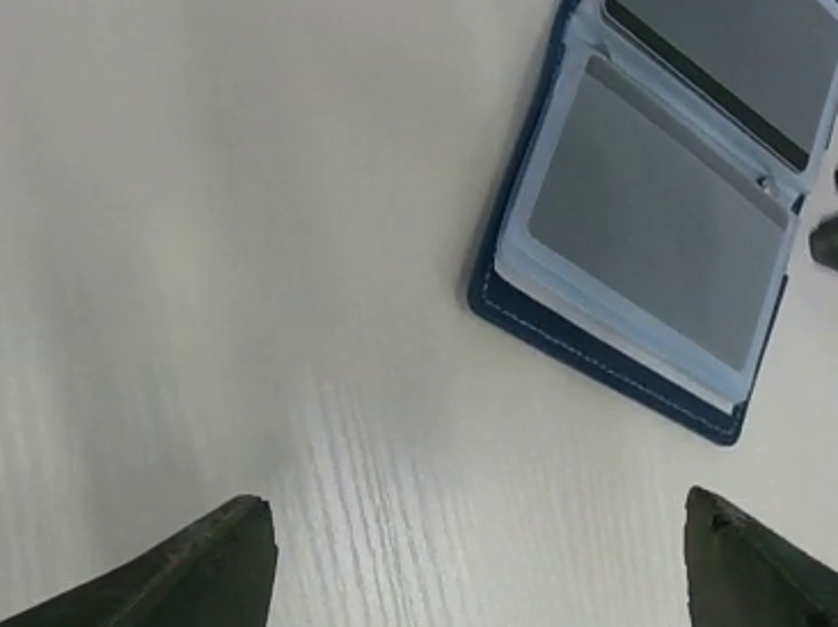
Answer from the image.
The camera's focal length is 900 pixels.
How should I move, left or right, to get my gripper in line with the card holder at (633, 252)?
right
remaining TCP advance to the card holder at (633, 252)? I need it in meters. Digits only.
0.103
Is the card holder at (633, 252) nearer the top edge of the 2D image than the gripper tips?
yes
